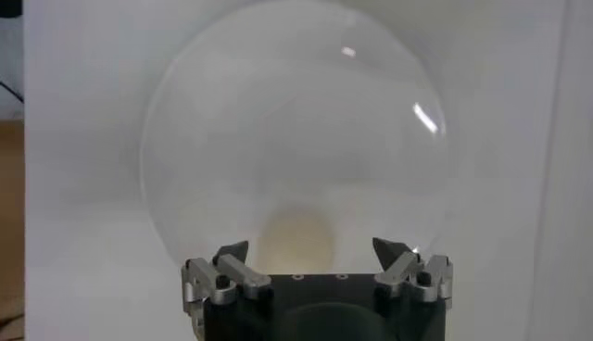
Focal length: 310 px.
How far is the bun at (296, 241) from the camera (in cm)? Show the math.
Real size ≈ 8.7 cm
Endpoints: (253, 243), (334, 241)
Size in pixels = √((334 - 253)² + (243 - 241)²) = 81 px
Distance = focal length · real size / size in pixels = 310 · 8.7 / 81 = 33.3 cm
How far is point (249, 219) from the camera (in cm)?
30.7
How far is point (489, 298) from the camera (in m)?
0.400
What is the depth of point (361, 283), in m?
0.159
